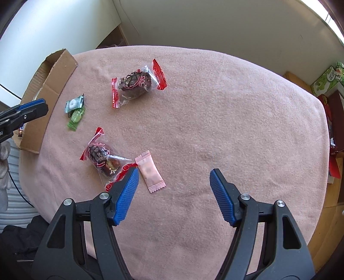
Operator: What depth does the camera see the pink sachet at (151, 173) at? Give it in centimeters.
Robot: 15.2 cm
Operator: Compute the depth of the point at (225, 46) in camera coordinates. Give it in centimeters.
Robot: 50.2 cm
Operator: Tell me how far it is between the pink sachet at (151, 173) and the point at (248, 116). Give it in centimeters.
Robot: 14.7 cm
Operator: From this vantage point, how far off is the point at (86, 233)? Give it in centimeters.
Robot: 13.2 cm
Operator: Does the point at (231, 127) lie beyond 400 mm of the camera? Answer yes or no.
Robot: no
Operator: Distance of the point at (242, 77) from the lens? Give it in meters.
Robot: 0.174 m
